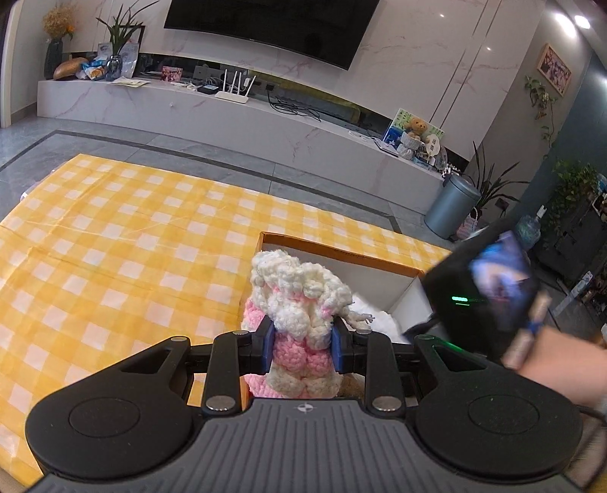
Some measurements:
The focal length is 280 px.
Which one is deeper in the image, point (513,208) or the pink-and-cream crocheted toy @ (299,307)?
Point (513,208)
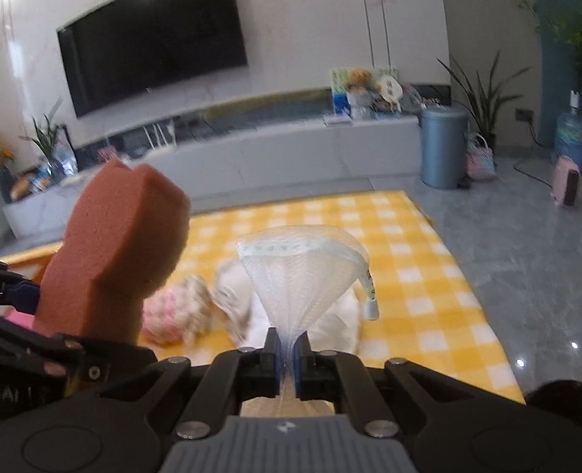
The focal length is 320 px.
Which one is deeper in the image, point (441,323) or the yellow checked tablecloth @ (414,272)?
The yellow checked tablecloth @ (414,272)
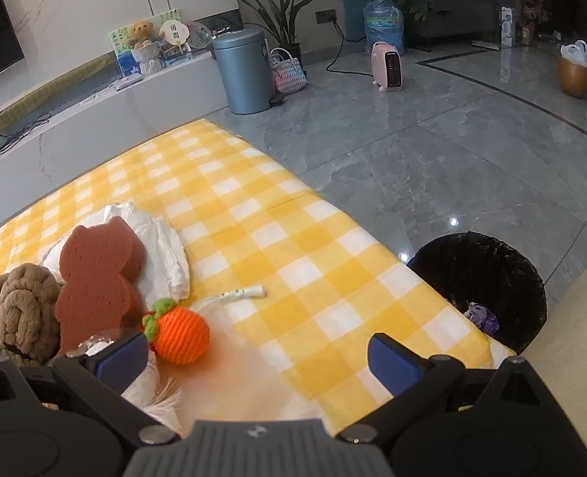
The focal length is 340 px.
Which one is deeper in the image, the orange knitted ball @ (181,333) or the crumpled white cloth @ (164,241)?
The crumpled white cloth
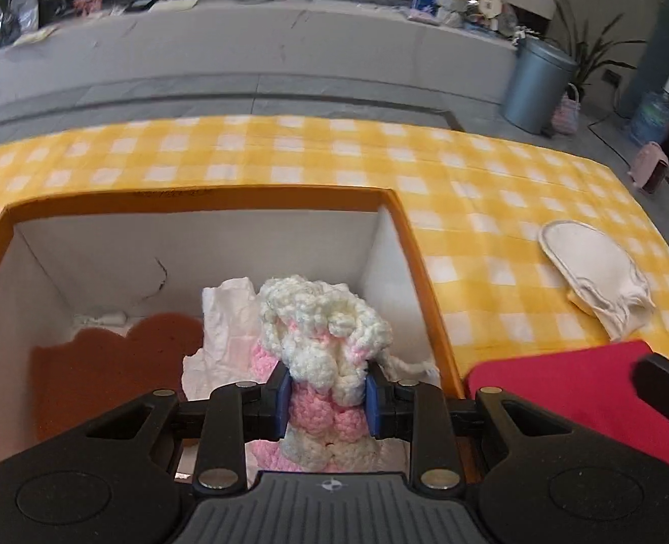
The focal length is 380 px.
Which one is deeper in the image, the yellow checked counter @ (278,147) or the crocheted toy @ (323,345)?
The yellow checked counter
